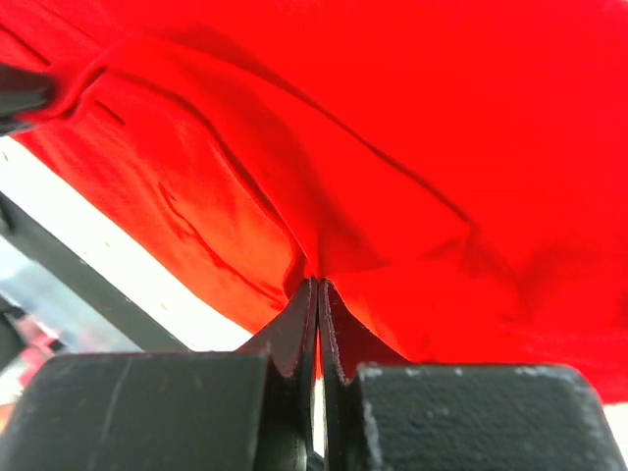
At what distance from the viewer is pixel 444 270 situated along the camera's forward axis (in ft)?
0.507

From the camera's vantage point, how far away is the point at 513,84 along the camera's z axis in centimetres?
10.9

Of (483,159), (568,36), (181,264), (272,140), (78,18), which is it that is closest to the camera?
(568,36)

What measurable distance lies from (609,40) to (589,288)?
0.078 metres

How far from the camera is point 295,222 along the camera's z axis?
0.173 meters

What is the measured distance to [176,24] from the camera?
6.15 inches

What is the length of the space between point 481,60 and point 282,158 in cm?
8.4

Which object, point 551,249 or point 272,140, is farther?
point 272,140

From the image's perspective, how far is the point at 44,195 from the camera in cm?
36.9

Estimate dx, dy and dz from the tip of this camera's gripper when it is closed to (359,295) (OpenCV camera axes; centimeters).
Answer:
(1.9, 0.7, 2.9)

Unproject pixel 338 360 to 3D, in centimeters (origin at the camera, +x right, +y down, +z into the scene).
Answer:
(0.3, 2.3, 7.3)

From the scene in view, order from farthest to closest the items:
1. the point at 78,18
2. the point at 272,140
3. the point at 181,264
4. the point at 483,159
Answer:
the point at 181,264, the point at 78,18, the point at 272,140, the point at 483,159

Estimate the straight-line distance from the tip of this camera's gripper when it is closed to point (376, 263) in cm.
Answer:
3.0

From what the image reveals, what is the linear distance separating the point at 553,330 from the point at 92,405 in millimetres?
156

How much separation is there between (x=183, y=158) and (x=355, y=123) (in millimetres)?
104

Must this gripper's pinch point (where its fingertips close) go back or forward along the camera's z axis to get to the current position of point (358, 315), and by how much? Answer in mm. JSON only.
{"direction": "forward", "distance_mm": 39}

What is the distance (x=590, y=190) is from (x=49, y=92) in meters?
0.182

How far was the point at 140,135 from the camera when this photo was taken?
0.206 metres

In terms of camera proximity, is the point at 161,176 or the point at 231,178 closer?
the point at 231,178

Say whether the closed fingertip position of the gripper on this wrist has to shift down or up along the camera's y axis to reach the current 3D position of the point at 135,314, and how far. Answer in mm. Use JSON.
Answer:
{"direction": "down", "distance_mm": 66}

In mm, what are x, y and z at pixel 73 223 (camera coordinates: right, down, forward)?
(-243, -18, 373)

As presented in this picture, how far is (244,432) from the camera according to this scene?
0.032 m

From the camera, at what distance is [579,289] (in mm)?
132

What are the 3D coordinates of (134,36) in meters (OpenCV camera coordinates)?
(-0.083, -0.091, 0.169)

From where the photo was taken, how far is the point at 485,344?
16.6 centimetres

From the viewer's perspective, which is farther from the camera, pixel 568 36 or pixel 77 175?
pixel 77 175

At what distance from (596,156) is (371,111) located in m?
0.070
